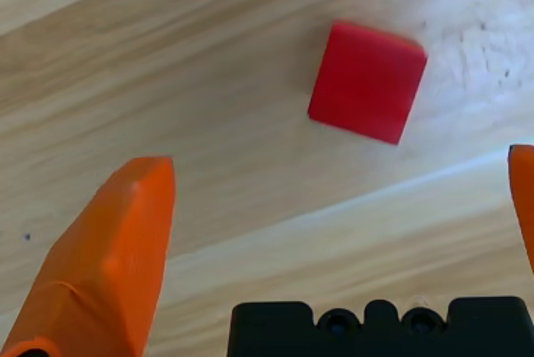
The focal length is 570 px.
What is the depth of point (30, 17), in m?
0.27
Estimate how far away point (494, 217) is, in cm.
28.1
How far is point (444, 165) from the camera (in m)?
0.28
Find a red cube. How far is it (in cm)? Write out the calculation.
Position in the image: (367, 82)
Edge pixels: (320, 67), (416, 96)
Apparent span = √((416 − 320)² + (96 − 67)²) = 100 px
True span ≈ 4.0 cm
Depth = focal length × true span ÷ apparent span = 570 × 4.0 ÷ 100 = 22.8 cm
